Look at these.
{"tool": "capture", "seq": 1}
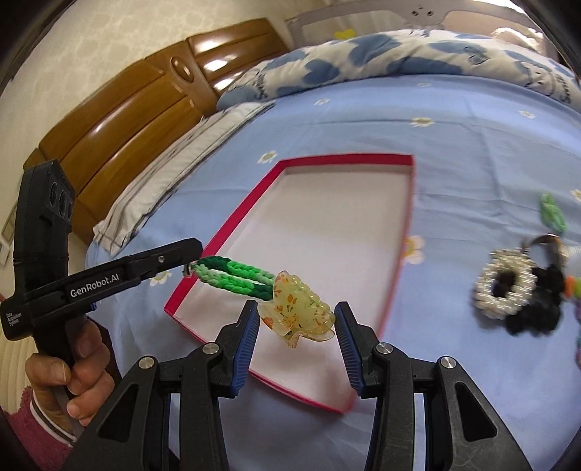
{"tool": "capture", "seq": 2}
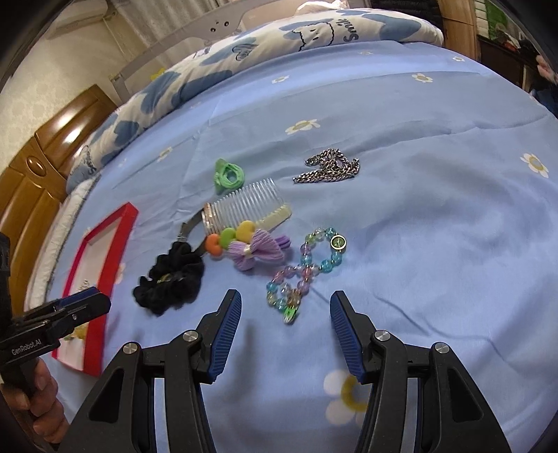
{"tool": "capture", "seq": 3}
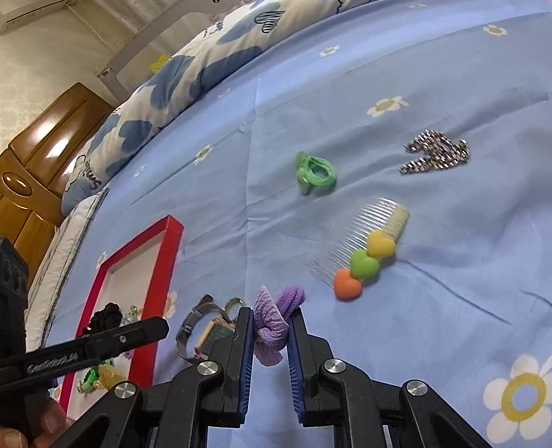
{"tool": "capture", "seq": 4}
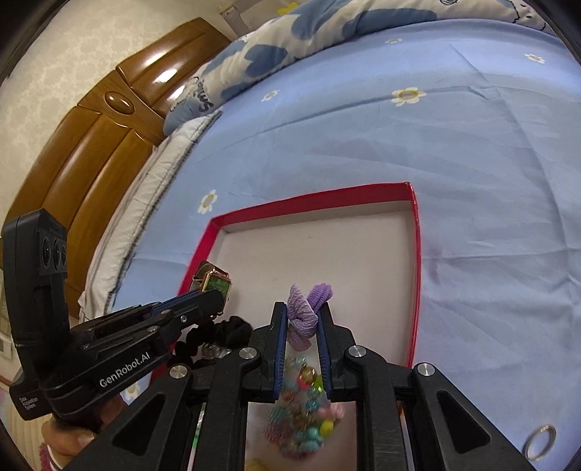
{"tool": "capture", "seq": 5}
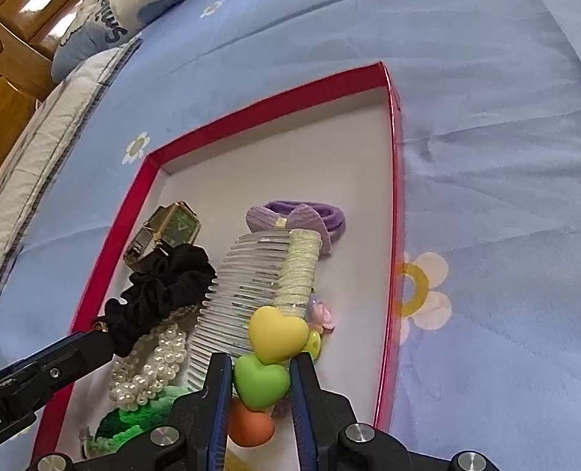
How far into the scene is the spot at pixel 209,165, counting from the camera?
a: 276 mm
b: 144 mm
a
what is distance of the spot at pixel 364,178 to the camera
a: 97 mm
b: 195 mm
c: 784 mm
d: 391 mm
b
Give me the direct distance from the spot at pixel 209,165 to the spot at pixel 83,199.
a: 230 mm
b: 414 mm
a
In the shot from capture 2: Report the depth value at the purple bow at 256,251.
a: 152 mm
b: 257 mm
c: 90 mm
a
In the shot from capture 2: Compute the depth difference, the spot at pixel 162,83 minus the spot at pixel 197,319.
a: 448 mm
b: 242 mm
a
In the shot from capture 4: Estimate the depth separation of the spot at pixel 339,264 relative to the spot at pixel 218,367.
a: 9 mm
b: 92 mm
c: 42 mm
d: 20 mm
b
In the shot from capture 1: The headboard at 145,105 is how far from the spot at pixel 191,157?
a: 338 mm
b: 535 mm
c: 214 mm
b
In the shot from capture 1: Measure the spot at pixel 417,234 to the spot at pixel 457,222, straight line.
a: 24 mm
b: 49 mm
b
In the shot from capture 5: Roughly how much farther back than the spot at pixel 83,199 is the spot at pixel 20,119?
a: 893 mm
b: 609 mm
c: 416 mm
c
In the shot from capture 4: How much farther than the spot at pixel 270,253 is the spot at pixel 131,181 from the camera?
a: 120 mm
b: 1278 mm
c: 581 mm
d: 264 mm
c
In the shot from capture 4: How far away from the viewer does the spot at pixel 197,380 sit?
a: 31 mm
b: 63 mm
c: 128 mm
b
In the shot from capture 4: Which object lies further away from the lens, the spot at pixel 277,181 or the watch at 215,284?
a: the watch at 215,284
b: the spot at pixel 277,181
b
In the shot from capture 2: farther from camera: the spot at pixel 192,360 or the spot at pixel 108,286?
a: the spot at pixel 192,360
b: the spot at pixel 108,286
b
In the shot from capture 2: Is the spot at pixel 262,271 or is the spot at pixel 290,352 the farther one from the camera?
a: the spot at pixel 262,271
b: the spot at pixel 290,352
a
